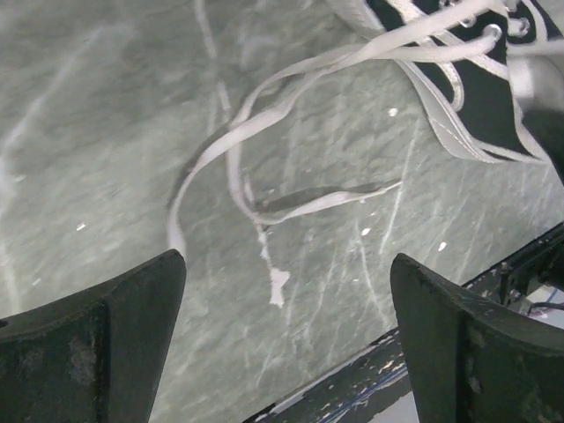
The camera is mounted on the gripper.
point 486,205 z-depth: 369 mm.
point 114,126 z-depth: 192 mm.
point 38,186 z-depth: 188 mm.
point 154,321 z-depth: 122 mm.
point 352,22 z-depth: 221 mm.
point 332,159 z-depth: 260 mm.
